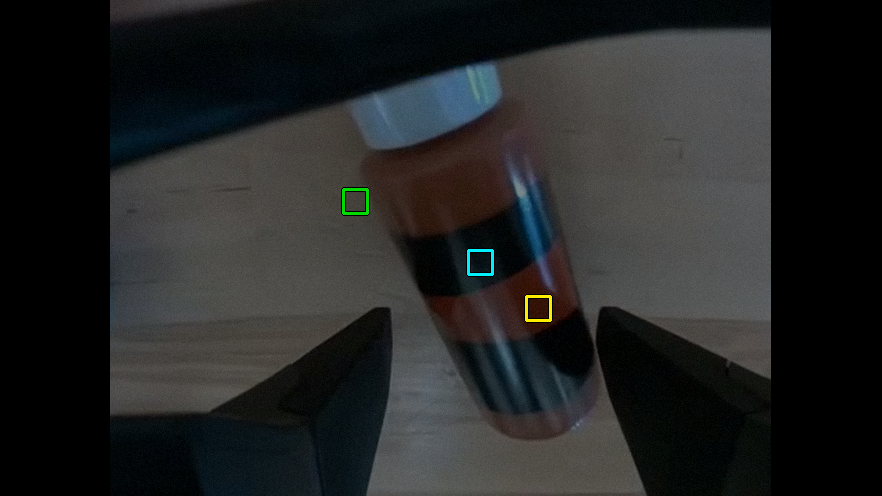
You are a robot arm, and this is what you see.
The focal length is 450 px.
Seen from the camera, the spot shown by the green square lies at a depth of 11.0 centimeters.
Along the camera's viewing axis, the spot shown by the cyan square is 8.3 centimeters out.
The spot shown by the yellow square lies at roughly 8.8 centimeters from the camera.
